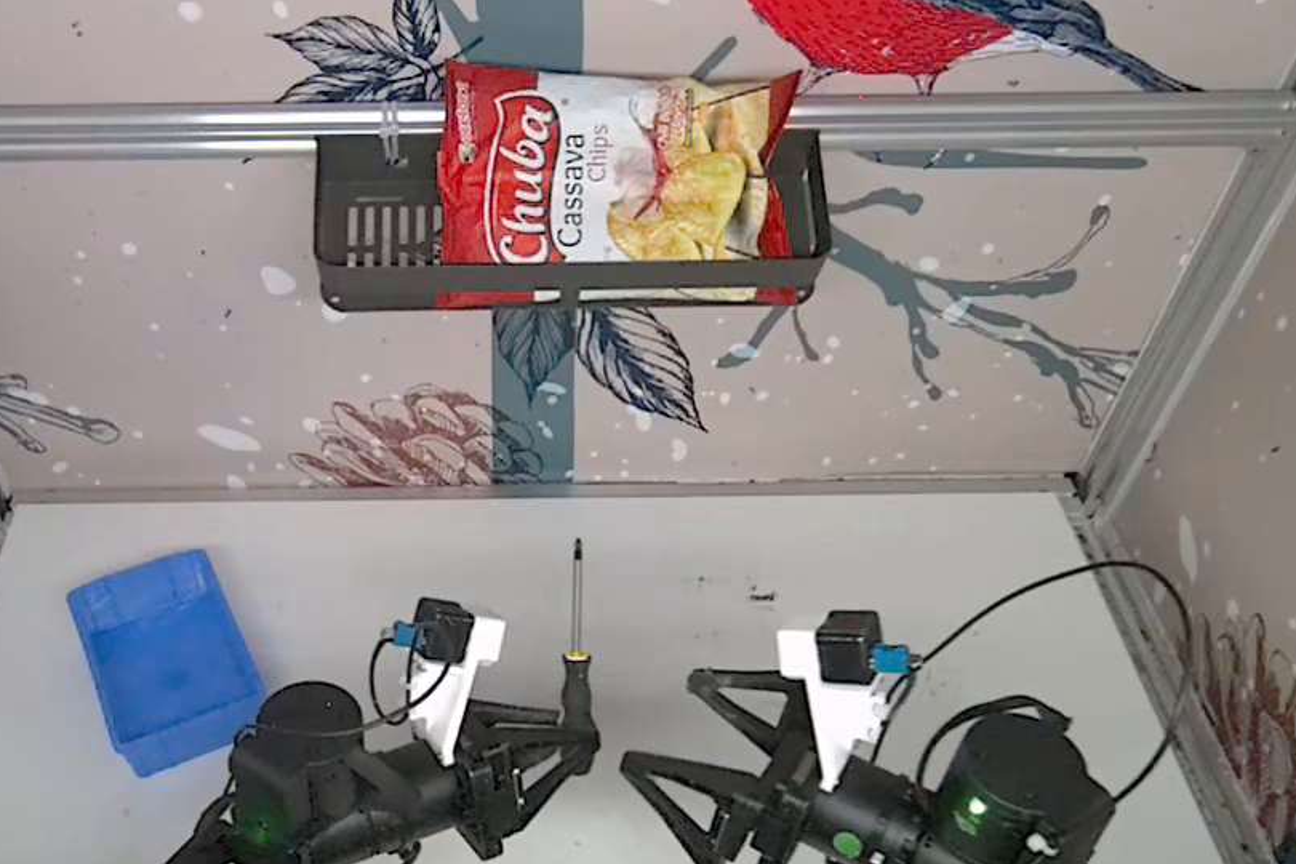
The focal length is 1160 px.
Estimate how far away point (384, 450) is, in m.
1.240
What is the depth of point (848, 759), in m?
0.629
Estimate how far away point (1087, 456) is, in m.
1.244
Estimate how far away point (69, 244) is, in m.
1.049
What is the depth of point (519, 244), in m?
0.898
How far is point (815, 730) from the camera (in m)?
0.609
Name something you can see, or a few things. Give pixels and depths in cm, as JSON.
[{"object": "red cassava chips bag", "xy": [535, 165], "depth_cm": 88.8}]
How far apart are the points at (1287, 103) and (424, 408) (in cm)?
78.3
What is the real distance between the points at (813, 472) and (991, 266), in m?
0.283
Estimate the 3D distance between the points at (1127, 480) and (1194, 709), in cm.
25.9
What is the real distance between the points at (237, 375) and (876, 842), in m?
0.803
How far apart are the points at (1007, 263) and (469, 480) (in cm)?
56.8
